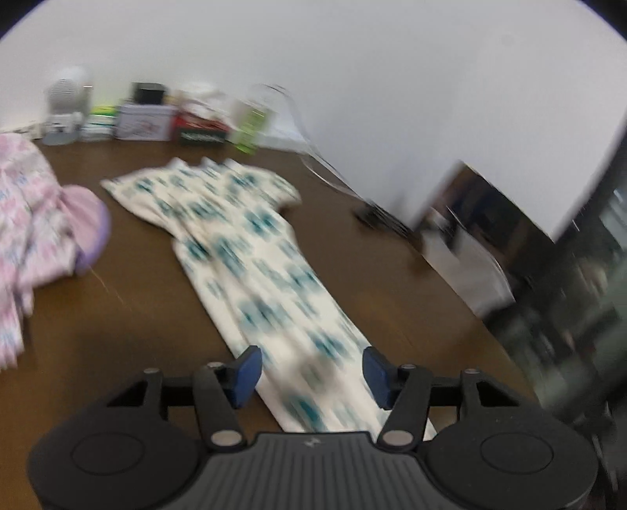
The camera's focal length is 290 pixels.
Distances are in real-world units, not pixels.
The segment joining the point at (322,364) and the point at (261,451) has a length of 15.1 cm.
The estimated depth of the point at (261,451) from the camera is 5.4 cm.
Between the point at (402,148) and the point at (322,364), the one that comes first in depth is the point at (322,364).
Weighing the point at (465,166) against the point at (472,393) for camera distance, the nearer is the point at (472,393).
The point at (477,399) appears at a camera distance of 7.2 cm.
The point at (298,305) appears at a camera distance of 23.0 cm.
